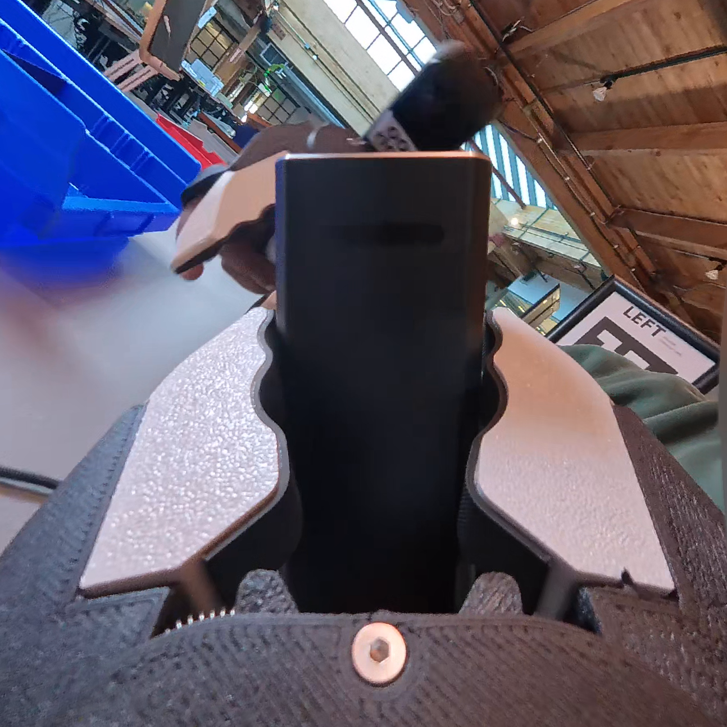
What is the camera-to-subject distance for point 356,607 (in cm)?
12.7

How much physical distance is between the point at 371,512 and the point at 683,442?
31.4 cm

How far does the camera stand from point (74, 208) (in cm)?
29.7

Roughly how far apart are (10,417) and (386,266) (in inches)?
8.08

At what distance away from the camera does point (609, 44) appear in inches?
142.53

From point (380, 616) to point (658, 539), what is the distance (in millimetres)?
43

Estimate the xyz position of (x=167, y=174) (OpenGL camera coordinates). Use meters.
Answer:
(-0.196, 0.191, -0.455)

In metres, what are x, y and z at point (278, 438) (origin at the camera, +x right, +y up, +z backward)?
(-0.015, -0.013, -0.084)

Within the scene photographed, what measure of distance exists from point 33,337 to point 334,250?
242 millimetres

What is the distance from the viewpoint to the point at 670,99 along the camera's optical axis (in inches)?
142.92

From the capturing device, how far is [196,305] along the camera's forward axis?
46.6cm

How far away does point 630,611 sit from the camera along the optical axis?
2.29 inches

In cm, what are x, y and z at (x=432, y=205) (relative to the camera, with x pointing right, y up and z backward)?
(1.5, 3.4, -9.6)

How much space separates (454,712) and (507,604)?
0.015 meters

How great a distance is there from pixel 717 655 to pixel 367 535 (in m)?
0.079

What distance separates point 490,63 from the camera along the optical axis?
464.5 cm

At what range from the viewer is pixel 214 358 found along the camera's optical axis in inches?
4.13

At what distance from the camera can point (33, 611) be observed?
6.0 cm
